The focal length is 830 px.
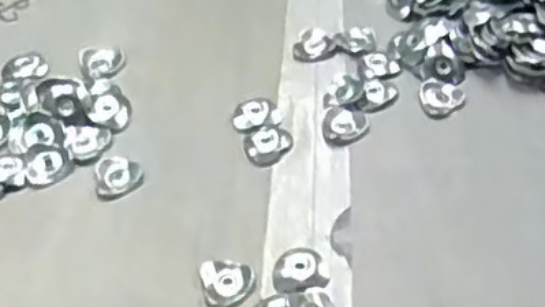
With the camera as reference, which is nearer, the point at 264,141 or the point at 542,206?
the point at 542,206

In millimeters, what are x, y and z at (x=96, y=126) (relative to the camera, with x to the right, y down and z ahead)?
(-137, -21, 671)

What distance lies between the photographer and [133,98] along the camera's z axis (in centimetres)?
69.1

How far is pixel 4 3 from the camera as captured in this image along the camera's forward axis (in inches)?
31.84

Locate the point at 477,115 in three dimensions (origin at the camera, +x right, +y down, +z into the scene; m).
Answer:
(0.162, -0.031, 0.643)

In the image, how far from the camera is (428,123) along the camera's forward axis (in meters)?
0.644

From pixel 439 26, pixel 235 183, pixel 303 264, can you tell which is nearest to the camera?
pixel 303 264

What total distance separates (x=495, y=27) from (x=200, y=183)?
10.93 inches

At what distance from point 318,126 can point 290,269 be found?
13.8cm

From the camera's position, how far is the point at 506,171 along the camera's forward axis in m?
0.597

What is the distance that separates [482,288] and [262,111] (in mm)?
234

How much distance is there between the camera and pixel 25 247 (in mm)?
595

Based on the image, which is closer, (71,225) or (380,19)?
(71,225)

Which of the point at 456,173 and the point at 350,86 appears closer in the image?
the point at 456,173

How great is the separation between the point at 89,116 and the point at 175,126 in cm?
6.9

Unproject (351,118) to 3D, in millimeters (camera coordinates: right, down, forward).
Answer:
(63, -28, 651)

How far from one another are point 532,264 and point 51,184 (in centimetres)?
35.5

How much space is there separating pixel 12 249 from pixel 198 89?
0.641 ft

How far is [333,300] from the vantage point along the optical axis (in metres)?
0.542

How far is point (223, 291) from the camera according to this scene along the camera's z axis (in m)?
0.548

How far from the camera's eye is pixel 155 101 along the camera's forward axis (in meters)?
0.688

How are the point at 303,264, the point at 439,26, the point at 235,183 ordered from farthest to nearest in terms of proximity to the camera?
the point at 439,26, the point at 235,183, the point at 303,264

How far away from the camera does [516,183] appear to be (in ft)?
1.929
